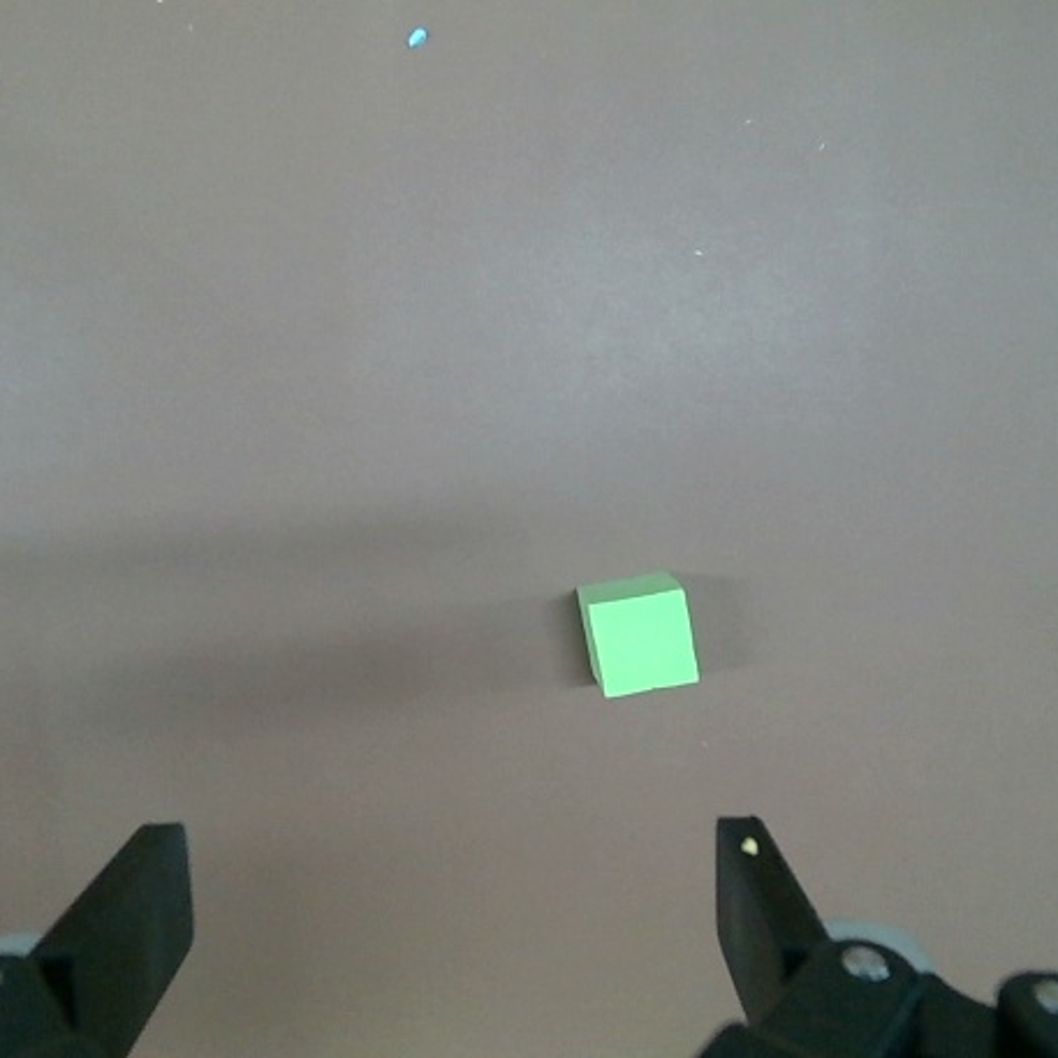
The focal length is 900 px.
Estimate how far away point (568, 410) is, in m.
0.588
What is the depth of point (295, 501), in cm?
59.3
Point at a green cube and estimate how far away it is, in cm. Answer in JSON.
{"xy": [640, 640], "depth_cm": 54.4}
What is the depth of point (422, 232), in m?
0.575
